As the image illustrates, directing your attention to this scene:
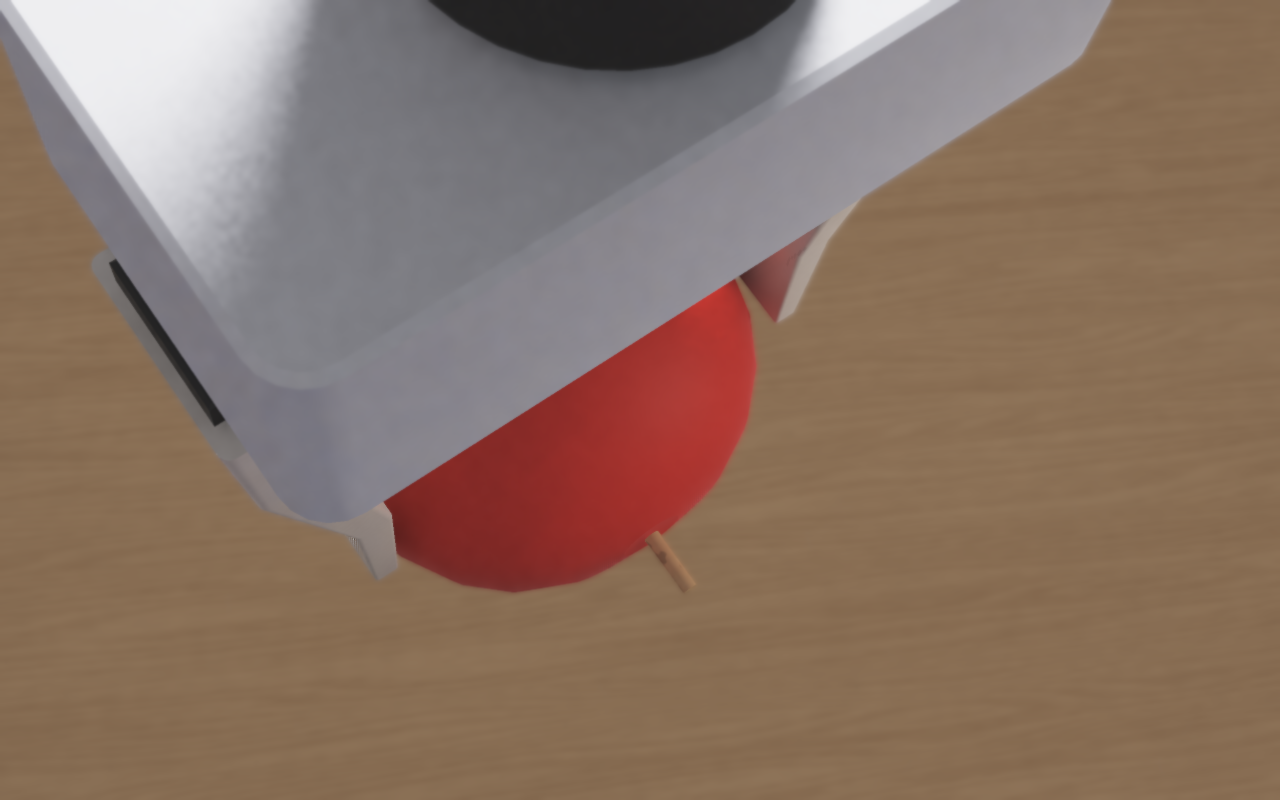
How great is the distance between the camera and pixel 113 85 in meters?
0.19

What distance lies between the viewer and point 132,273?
8.71 inches

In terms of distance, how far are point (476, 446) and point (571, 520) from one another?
0.02 meters

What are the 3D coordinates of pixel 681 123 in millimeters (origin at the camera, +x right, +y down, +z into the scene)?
(4, -25, 193)

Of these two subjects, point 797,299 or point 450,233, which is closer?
point 450,233

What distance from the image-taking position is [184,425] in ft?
5.58

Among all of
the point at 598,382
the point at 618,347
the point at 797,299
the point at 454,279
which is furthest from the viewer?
the point at 797,299

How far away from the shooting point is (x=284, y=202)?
18.7 centimetres

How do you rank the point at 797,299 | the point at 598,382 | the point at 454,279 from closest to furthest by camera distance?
the point at 454,279 < the point at 598,382 < the point at 797,299

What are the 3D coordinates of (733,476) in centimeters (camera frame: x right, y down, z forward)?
(7.5, 6.1, 173.8)

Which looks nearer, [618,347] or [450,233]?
[450,233]

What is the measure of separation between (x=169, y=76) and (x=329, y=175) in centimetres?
1.7

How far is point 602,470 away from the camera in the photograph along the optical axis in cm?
30.7

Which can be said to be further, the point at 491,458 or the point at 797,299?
the point at 797,299

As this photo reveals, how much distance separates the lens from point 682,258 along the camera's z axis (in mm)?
214

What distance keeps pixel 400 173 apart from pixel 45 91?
36mm

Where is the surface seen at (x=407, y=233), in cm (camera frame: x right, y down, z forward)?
(-2.0, -1.4, 18.7)

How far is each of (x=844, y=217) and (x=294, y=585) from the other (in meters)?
1.37

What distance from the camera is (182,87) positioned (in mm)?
190

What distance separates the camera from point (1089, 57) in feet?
6.66

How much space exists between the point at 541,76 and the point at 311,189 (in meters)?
0.02

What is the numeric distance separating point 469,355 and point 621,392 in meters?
0.11

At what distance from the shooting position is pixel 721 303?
0.32m
